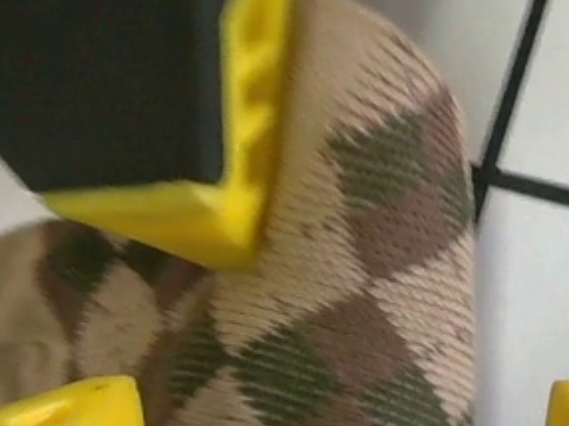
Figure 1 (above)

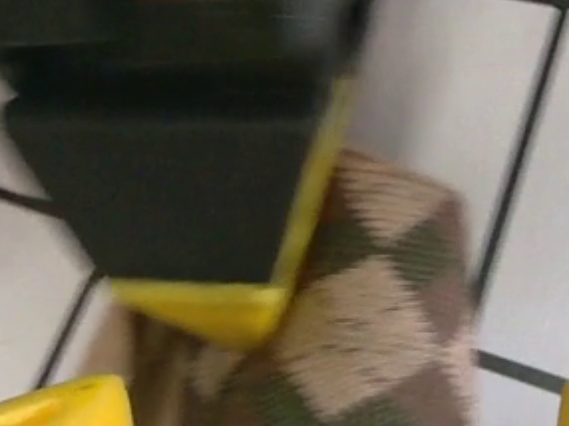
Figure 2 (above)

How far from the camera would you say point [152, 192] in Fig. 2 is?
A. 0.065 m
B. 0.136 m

B. 0.136 m

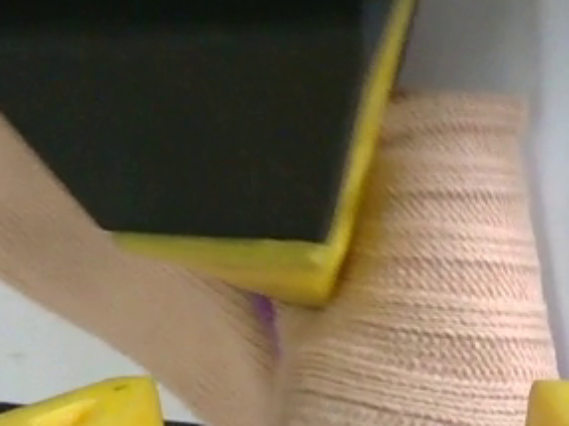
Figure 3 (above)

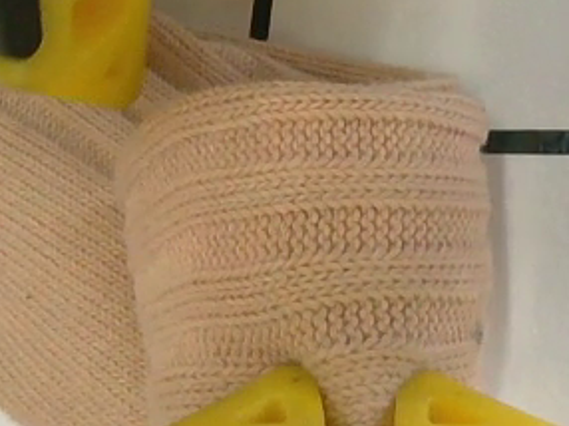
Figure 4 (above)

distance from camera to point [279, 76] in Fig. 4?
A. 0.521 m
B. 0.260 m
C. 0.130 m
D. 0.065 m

C. 0.130 m

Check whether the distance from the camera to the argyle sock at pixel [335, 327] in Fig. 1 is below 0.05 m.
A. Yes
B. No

B. No

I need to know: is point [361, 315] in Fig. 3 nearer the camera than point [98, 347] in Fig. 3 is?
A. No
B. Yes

B. Yes

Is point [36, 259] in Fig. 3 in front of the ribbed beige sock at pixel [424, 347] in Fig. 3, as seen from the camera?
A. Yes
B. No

B. No

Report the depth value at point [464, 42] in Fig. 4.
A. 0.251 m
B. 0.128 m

B. 0.128 m

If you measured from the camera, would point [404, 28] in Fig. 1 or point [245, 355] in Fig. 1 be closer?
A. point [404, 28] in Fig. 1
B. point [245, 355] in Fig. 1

B. point [245, 355] in Fig. 1

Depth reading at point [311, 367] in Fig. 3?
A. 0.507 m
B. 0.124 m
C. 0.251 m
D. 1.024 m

B. 0.124 m

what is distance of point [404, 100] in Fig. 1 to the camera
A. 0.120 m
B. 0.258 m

A. 0.120 m

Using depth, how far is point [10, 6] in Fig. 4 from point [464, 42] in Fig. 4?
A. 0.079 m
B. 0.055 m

A. 0.079 m

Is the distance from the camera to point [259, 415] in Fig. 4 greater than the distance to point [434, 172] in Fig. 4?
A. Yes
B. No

B. No

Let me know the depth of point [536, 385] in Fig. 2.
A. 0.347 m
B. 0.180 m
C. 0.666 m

B. 0.180 m

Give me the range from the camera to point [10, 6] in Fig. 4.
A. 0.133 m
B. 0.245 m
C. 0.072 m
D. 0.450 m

C. 0.072 m

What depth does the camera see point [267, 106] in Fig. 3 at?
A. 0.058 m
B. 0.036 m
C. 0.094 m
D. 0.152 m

C. 0.094 m

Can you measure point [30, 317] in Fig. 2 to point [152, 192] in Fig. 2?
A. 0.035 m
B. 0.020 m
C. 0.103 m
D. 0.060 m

C. 0.103 m

